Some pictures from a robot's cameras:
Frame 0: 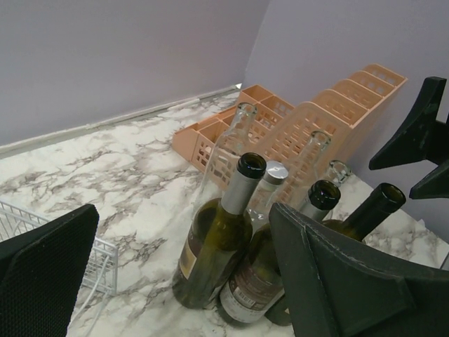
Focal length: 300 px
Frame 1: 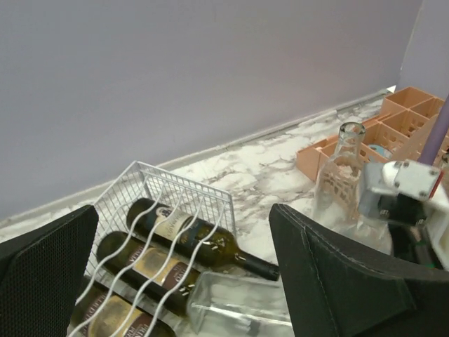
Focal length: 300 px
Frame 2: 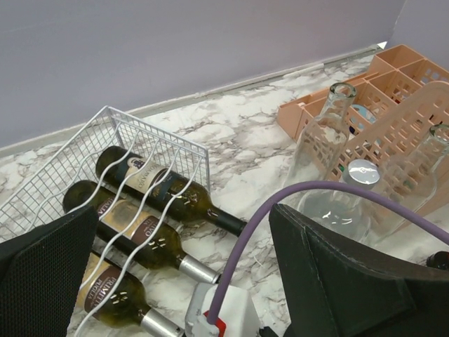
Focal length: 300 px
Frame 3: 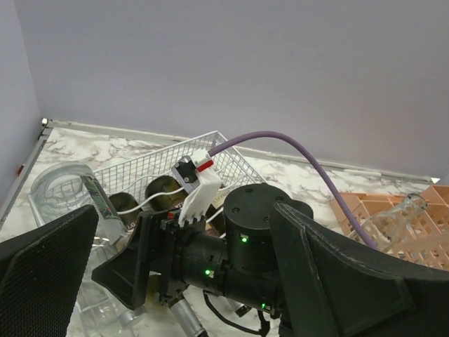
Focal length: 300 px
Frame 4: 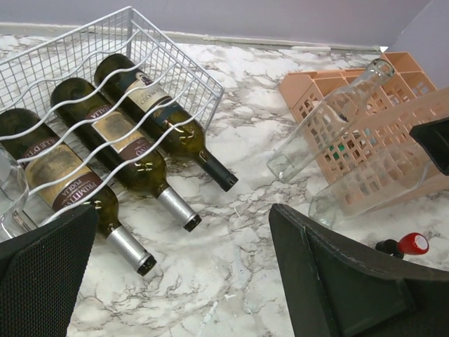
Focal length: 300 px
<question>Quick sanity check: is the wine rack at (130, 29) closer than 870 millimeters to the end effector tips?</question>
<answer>yes</answer>
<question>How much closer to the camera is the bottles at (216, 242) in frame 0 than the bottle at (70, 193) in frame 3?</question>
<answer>87 millimeters</answer>
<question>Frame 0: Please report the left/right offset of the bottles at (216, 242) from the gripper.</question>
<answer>right: 29 millimeters</answer>
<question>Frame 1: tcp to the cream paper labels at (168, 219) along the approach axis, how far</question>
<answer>~203 millimeters</answer>
